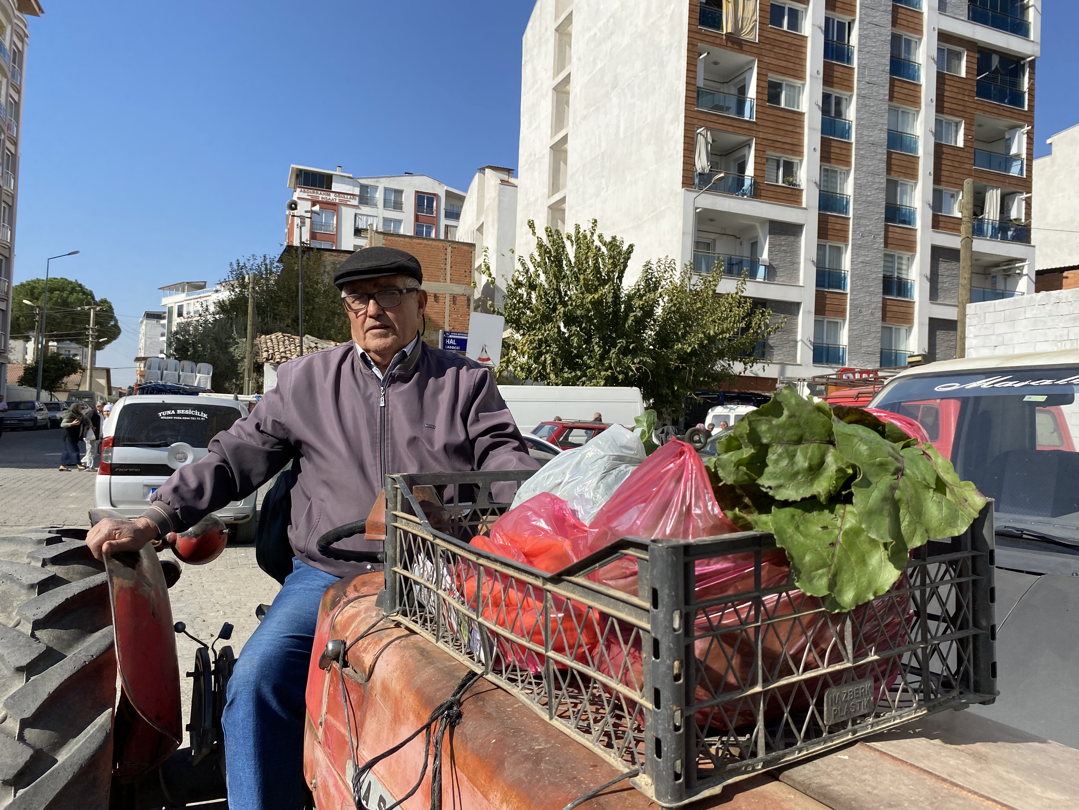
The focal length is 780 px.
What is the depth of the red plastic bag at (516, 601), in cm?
148.2
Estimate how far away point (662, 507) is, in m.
1.352
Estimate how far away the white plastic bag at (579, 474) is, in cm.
186.8
